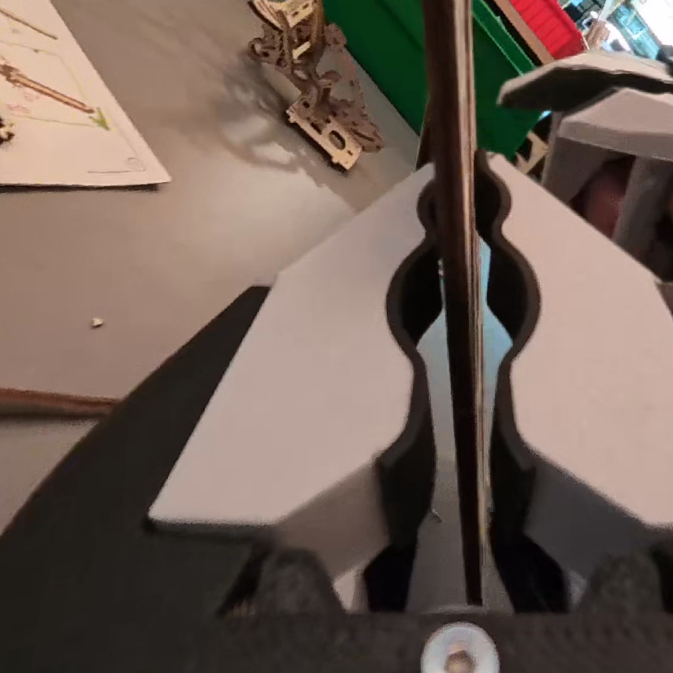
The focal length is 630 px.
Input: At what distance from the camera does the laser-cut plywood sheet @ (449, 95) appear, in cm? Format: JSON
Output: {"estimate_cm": 7.8}
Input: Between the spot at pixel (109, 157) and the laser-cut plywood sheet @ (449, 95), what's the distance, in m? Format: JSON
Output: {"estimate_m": 0.183}
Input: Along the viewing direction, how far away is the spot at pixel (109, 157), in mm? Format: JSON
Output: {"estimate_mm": 233}
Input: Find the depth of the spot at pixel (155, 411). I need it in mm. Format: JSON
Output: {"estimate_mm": 83}
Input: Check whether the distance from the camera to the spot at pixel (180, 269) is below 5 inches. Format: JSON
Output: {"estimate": false}
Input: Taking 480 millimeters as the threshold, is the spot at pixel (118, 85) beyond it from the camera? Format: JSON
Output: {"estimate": false}
